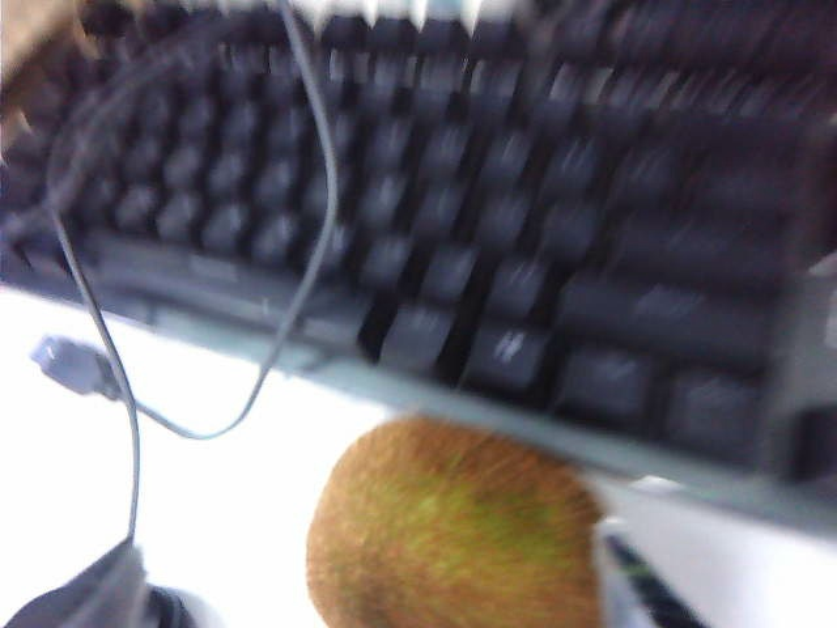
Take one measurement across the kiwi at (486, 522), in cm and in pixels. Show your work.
Real size ≈ 6.4 cm
Opposite edges: (311, 522), (598, 522)
Apparent size = 598 − 311 = 287 px
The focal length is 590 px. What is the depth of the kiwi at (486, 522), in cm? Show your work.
Distance = focal length × real size / apparent size = 590 × 6.4 / 287 = 13.2 cm
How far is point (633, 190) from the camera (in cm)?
15.6
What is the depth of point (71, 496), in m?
0.20
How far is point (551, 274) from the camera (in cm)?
15.3
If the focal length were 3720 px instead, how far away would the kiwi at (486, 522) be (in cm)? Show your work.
Distance = focal length × real size / apparent size = 3720 × 6.4 / 287 = 83.0 cm
